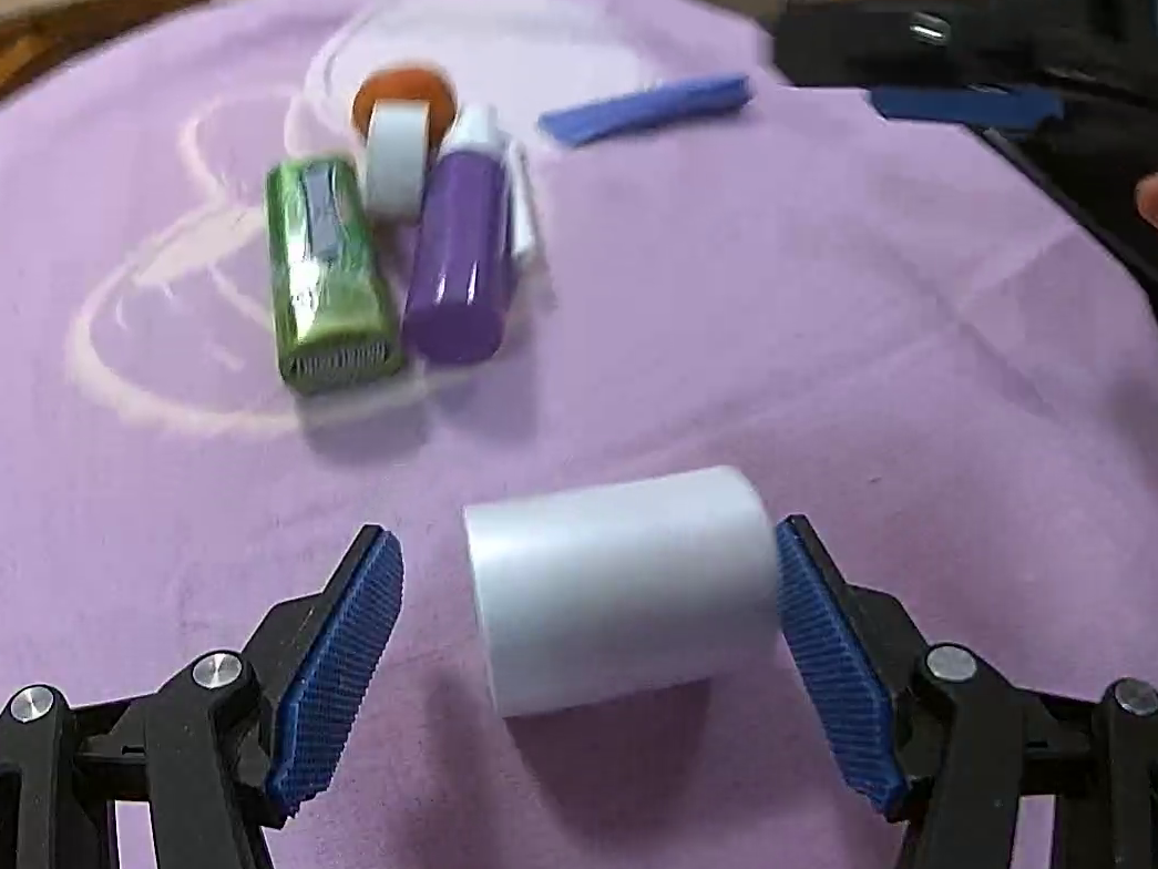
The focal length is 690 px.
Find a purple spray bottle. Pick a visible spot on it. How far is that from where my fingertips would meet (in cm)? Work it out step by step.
Where the fingertips would meet: at (585, 543), depth ≈ 13.1 cm
Purple spray bottle: at (461, 285), depth ≈ 15.9 cm
Ahead = object depth - fingertip depth = 15.9 - 13.1 = 2.8 cm
Right of the fingertips ≈ -2.9 cm
Down from the fingertips ≈ -5.3 cm
Distance = √(ahead² + right² + down²) = √(2.8² + (-2.9)² + (-5.3)²) = 6.7 cm
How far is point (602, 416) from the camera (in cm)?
17.1
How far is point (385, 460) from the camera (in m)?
0.155
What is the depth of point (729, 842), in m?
0.107
